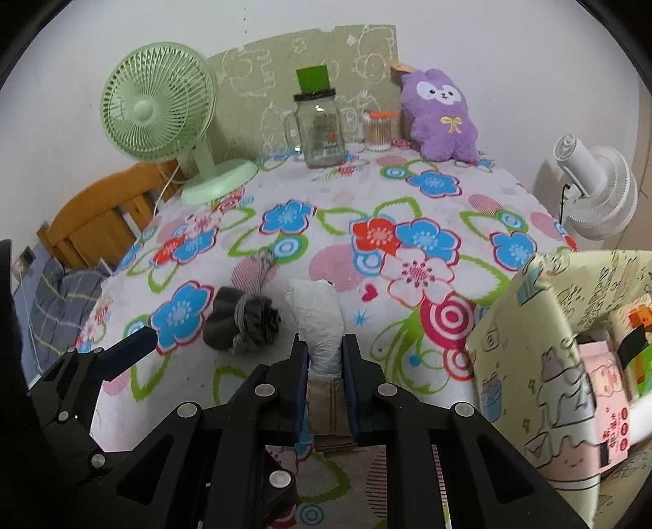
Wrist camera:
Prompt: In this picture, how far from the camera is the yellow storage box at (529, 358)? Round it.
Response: 3in, roughly.

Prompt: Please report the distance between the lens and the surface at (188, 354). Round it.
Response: Around 8in.

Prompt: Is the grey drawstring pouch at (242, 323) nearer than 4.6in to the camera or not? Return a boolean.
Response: false

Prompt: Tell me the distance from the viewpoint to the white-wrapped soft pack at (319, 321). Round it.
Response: Looks like 5in.

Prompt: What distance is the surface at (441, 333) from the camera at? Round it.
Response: The depth is 7in.

